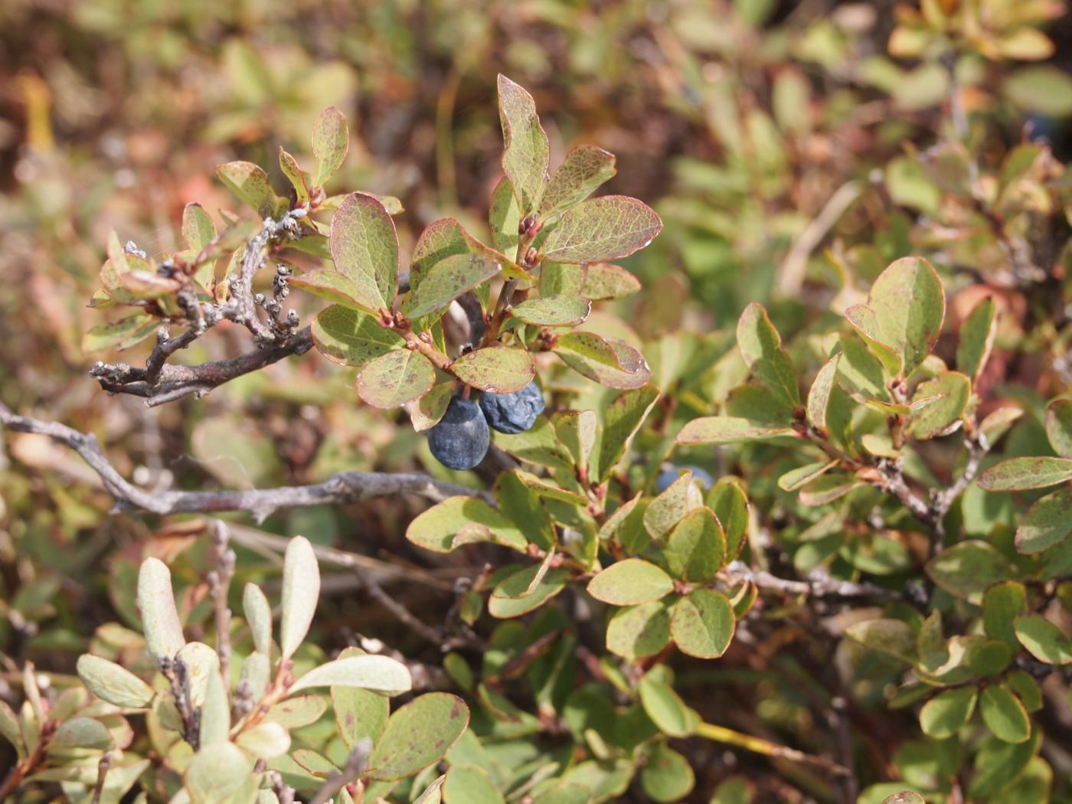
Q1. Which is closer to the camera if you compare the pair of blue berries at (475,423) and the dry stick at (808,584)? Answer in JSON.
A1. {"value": "pair of blue berries"}

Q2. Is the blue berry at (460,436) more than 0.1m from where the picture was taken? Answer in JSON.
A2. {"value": true}

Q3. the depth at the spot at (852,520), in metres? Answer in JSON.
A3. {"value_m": 0.226}

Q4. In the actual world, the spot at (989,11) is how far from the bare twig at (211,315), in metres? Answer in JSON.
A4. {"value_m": 0.186}

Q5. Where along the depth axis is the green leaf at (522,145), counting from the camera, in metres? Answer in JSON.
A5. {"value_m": 0.185}

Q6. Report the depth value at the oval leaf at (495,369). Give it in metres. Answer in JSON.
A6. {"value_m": 0.184}

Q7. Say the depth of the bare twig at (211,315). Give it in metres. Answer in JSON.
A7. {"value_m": 0.180}

